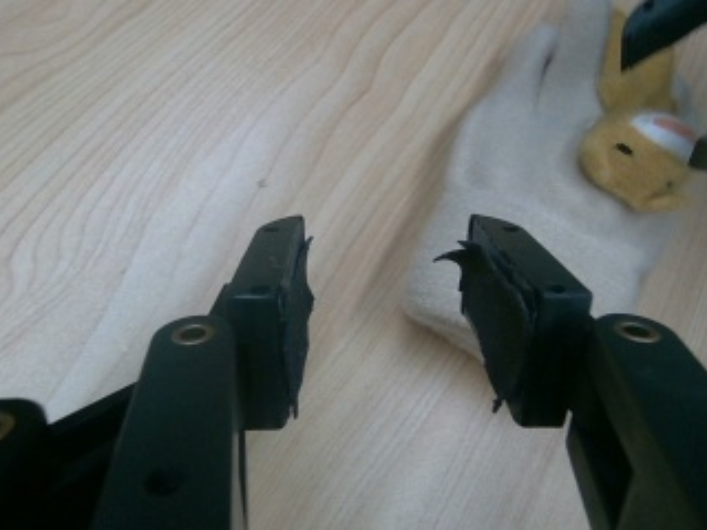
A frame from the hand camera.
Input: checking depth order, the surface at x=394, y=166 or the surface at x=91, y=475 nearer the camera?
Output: The surface at x=91, y=475, I think.
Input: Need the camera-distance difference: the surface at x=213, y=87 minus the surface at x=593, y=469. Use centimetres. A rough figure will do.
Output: About 14 centimetres further away.
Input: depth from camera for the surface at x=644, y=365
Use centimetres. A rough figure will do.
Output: Looks like 7 centimetres.
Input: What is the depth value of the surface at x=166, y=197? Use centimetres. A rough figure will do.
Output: It's roughly 19 centimetres from the lens.
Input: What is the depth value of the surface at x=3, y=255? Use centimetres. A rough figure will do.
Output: It's roughly 17 centimetres from the lens.
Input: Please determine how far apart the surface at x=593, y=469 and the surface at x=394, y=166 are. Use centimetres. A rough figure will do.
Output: Roughly 16 centimetres.
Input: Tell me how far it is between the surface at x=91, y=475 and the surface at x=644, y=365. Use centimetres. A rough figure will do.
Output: My estimate is 8 centimetres.
